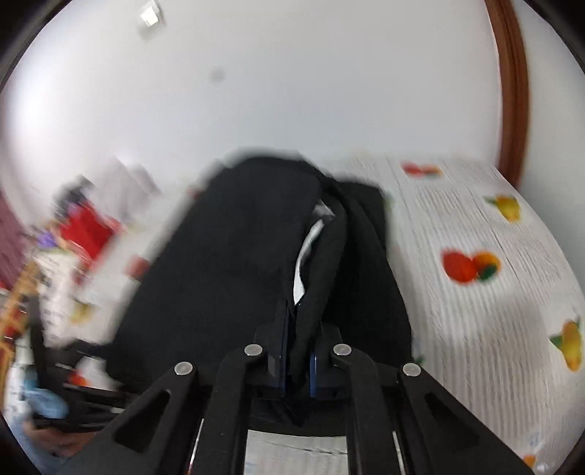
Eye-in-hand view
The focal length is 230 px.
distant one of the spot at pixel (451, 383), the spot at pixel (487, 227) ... the spot at pixel (487, 227)
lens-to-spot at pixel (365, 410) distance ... 4.9 cm
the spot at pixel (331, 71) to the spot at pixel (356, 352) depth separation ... 27.4 cm
